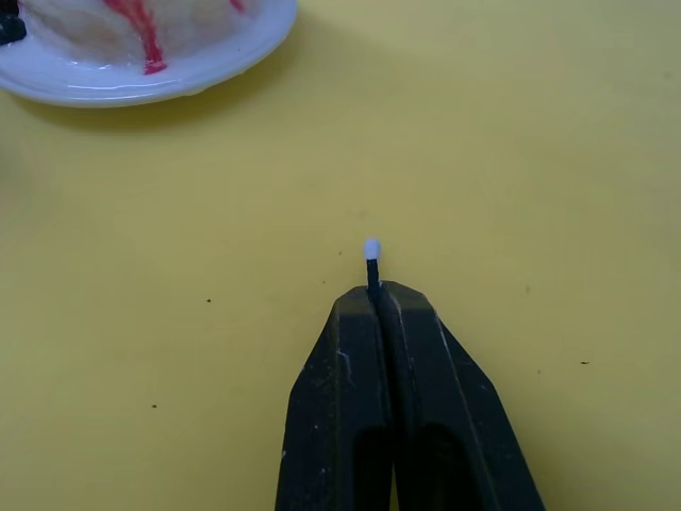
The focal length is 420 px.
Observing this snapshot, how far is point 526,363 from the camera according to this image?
92 mm

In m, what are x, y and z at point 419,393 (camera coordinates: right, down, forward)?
(0.012, 0.021, 0.063)

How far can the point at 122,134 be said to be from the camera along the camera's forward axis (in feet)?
0.452

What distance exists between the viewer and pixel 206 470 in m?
0.076

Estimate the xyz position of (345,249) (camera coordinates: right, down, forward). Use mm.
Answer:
(1, -1, 110)

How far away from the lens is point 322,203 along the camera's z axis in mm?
119

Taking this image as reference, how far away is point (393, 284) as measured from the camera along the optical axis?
0.321ft

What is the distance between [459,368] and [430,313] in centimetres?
1.2

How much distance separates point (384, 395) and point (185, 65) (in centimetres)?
13.0

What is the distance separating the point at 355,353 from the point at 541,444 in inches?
1.75

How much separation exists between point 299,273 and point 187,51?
93 mm

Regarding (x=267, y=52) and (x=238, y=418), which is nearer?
(x=238, y=418)

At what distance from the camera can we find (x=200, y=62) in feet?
0.465

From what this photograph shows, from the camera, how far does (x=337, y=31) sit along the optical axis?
17.7 centimetres

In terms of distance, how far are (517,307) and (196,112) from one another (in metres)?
0.121

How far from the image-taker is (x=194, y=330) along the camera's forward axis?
0.316 feet

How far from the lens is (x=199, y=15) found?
138 millimetres

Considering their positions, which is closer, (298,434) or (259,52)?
(298,434)

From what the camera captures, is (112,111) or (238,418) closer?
(238,418)

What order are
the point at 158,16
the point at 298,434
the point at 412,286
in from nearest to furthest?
1. the point at 298,434
2. the point at 412,286
3. the point at 158,16

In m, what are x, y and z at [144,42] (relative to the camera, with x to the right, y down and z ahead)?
(-0.065, -0.071, 0.136)

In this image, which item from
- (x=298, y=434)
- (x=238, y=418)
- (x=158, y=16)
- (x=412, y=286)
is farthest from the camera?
(x=158, y=16)
